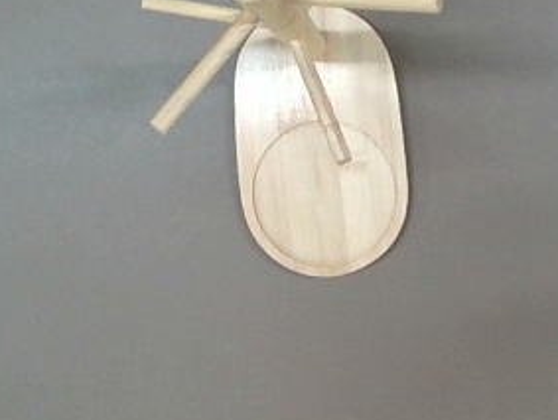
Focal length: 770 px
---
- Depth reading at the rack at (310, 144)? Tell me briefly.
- That's 62.7 cm.
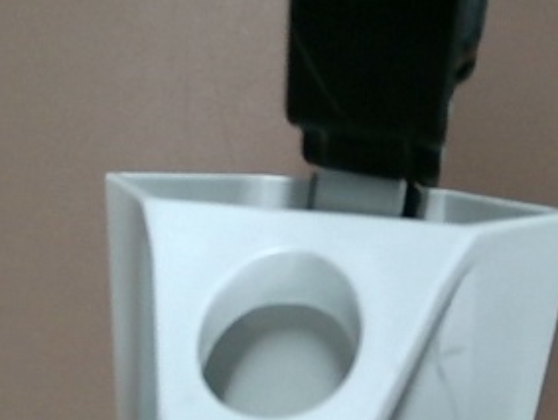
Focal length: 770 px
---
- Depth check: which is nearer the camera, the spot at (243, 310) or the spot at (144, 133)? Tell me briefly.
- The spot at (243, 310) is the nearer one.
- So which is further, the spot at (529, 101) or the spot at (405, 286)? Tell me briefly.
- The spot at (529, 101).
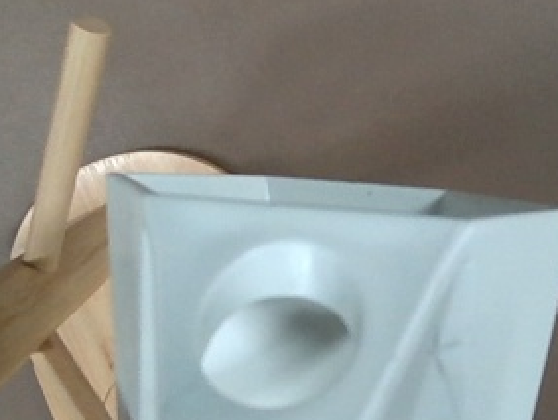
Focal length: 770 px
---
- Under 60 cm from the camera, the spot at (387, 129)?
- yes
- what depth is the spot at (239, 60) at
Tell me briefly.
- The spot at (239, 60) sits about 36.3 cm away.
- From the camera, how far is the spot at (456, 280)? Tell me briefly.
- 10.8 cm, roughly.
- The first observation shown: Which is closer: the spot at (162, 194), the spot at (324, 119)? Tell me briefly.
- The spot at (324, 119).
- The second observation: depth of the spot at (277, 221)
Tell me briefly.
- Somewhere near 13.8 cm.
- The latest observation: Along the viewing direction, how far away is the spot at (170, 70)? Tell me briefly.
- The camera is 36.4 cm from the spot at (170, 70).
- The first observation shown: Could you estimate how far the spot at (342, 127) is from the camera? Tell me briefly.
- Estimated at 62.2 cm.
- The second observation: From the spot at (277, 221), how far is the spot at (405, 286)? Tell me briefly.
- That's roughly 2.6 cm.
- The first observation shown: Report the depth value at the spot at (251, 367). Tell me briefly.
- Maybe 66.5 cm.
